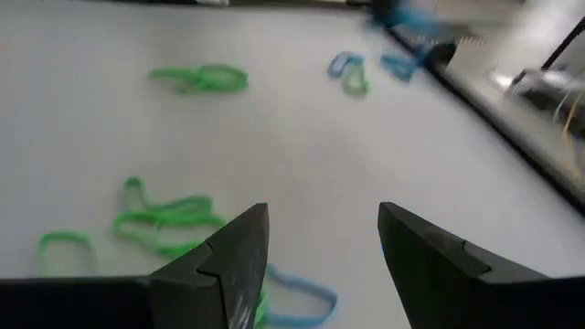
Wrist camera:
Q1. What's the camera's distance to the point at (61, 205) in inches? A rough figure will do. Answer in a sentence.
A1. It's about 8 inches away.

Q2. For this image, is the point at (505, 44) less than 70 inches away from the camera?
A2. no

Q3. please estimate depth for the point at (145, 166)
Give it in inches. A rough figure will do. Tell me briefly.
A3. Roughly 10 inches from the viewpoint.

